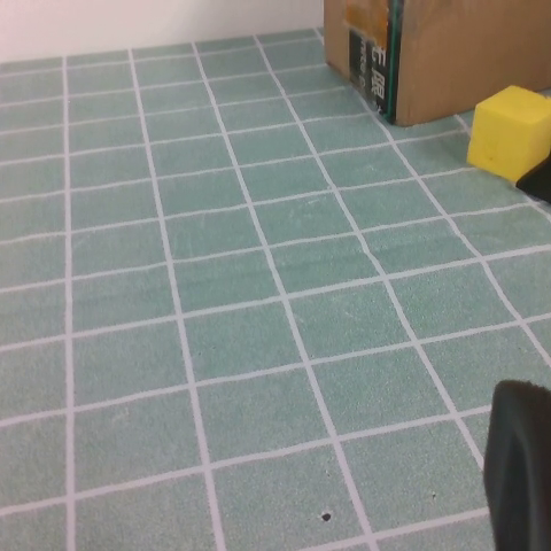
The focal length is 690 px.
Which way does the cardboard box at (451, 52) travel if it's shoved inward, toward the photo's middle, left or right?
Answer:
left
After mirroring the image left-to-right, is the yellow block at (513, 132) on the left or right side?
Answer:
left
